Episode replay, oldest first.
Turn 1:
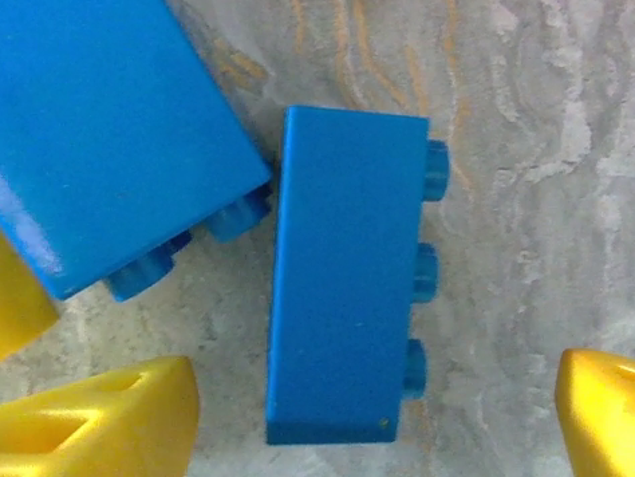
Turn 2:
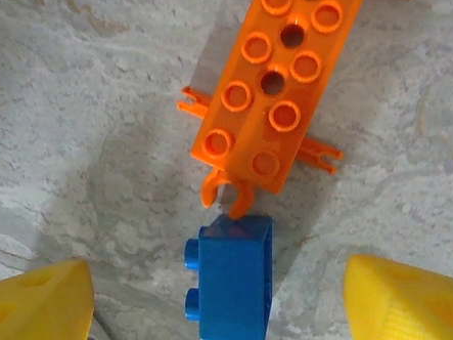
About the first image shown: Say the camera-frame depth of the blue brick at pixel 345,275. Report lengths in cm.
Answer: The distance between the camera and the blue brick at pixel 345,275 comes out to 7.2 cm.
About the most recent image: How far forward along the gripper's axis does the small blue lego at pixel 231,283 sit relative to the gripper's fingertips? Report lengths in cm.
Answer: The approach-axis offset between the TCP and the small blue lego at pixel 231,283 is 1.6 cm.
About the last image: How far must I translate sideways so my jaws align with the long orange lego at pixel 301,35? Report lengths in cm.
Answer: Measured left/right from the fingertips, the long orange lego at pixel 301,35 sits 2.7 cm to the right.
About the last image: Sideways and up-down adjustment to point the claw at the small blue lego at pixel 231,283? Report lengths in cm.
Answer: The planar move that aligns the end effector with the small blue lego at pixel 231,283 is 0.4 cm to the right and 1.8 cm down.
